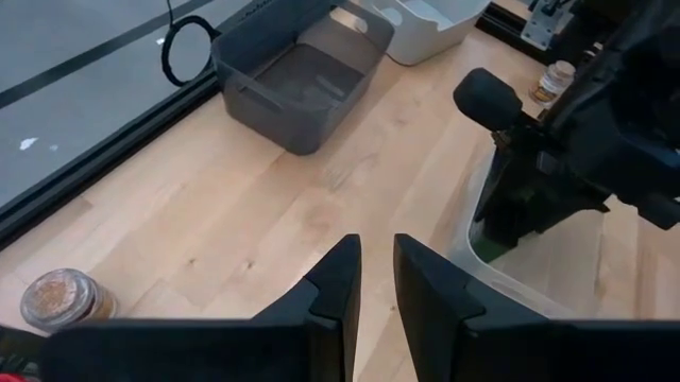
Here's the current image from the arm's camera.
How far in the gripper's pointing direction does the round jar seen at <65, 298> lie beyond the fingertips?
8.7 cm

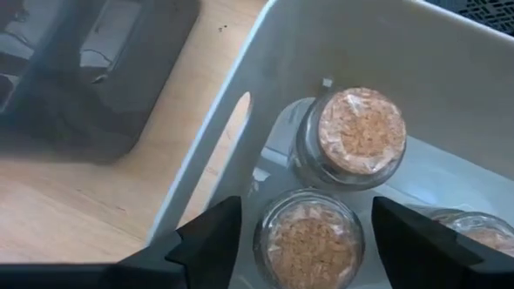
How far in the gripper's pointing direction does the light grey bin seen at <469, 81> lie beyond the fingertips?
0.7 cm

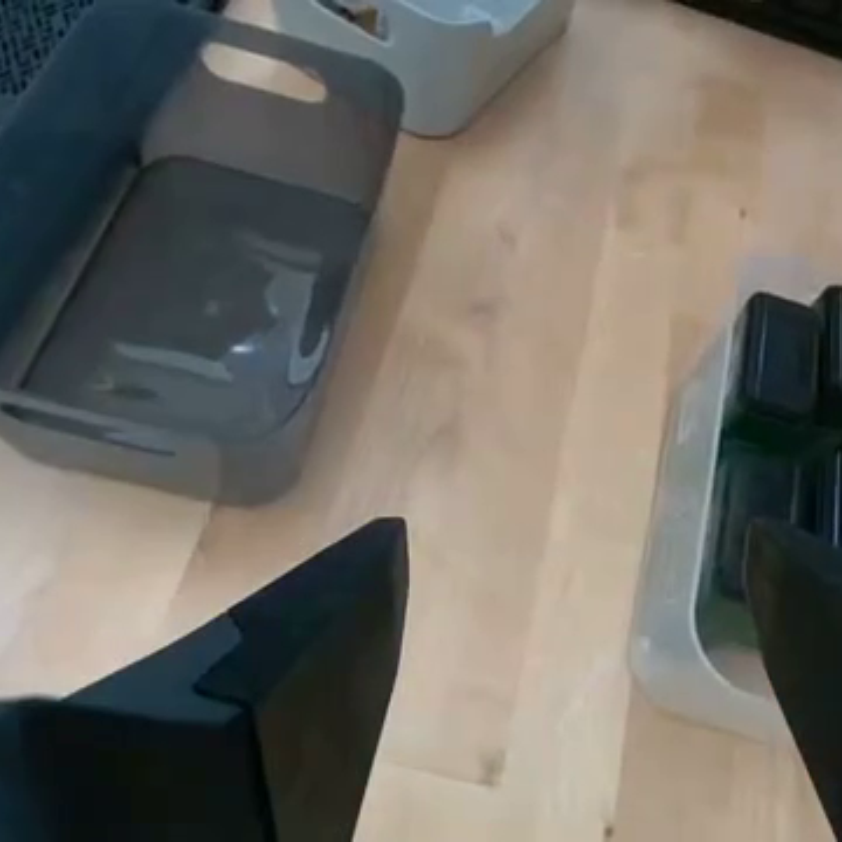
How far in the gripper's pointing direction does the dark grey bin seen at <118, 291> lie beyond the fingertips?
25.2 cm

